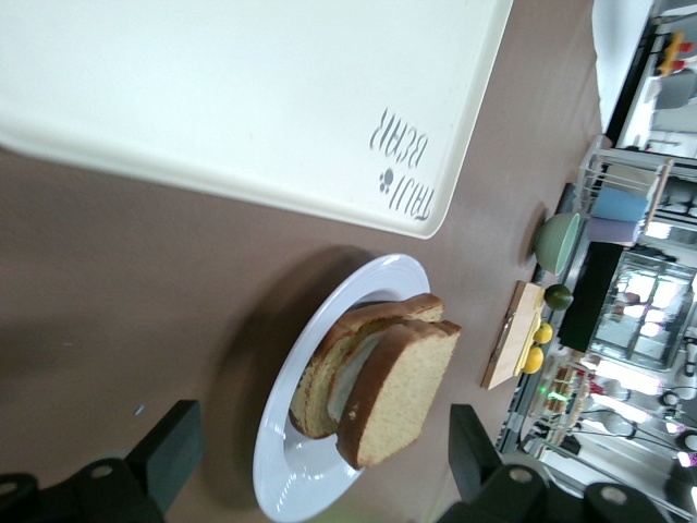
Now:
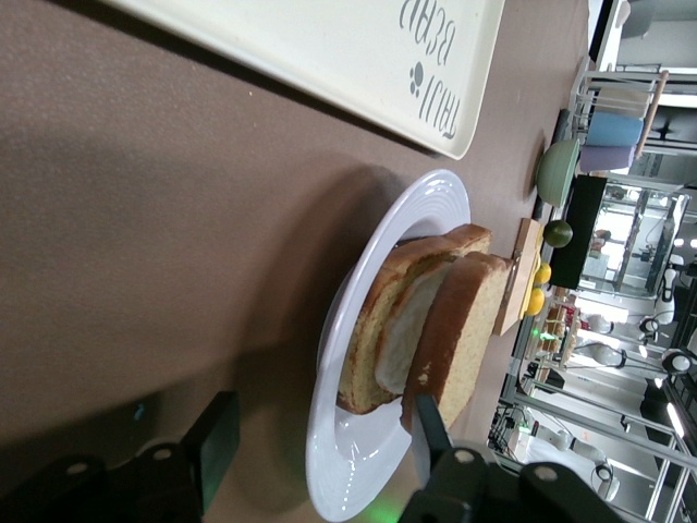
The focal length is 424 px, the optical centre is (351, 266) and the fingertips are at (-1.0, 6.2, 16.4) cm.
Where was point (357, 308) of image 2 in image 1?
[308, 355]
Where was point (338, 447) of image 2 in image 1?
[287, 461]
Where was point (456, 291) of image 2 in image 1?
[385, 351]
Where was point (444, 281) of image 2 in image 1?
[379, 342]
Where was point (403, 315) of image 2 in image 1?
[353, 363]
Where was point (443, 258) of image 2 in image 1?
[395, 321]
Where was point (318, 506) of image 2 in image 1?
[260, 503]
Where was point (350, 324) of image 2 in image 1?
[299, 366]
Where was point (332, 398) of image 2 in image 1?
[281, 420]
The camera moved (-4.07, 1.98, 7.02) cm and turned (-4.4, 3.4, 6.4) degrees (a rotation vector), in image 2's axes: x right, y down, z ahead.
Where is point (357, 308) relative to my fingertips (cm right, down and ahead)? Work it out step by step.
Same point in image 1: (308, 355)
Lens distortion: small
Corrected for the turn = (308, 355) rotated by (4.4, -3.4, -6.4) degrees = (292, 328)
Parallax in x = 292 - 357 = -65 px
Pixels from centre = 292 - 351 = -59 px
Depth = (focal length * move right - pixels from centre * move ahead) / parallax = (424 * (-4.07) - (-59) * 7.02) / (-65) = (-1725.68 - (-414.18)) / (-65) = -1311.5 / (-65) = 20.2 cm
Right of the camera = (x - centre x) * depth / focal length = (357 - 351) * 20.2 / 424 = 0.3 cm
Down from the camera = (y - centre y) * depth / focal length = (308 - 266) * 20.2 / 424 = 2.0 cm
From the fingertips = (right, down, depth) - fingertips = (0.3, 2.0, 20.2) - (-1.0, 6.2, 16.4) = (1.3, -4.2, 3.8) cm
Between the fingers? no
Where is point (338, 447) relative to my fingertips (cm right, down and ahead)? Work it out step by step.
Same point in image 1: (287, 461)
Lens distortion: small
Corrected for the turn = (287, 461) rotated by (4.4, -3.4, -6.4) degrees = (283, 432)
Parallax in x = 283 - 338 = -55 px
Pixels from centre = 283 - 351 = -68 px
Depth = (focal length * move right - pixels from centre * move ahead) / parallax = (424 * (-4.07) - (-68) * 7.02) / (-55) = (-1725.68 - (-477.36)) / (-55) = -1248.32 / (-55) = 22.7 cm
Right of the camera = (x - centre x) * depth / focal length = (338 - 351) * 22.7 / 424 = -0.7 cm
Down from the camera = (y - centre y) * depth / focal length = (447 - 266) * 22.7 / 424 = 9.7 cm
From the fingertips = (right, down, depth) - fingertips = (-0.7, 9.7, 22.7) - (-1.0, 6.2, 16.4) = (0.3, 3.5, 6.3) cm
Between the fingers? no
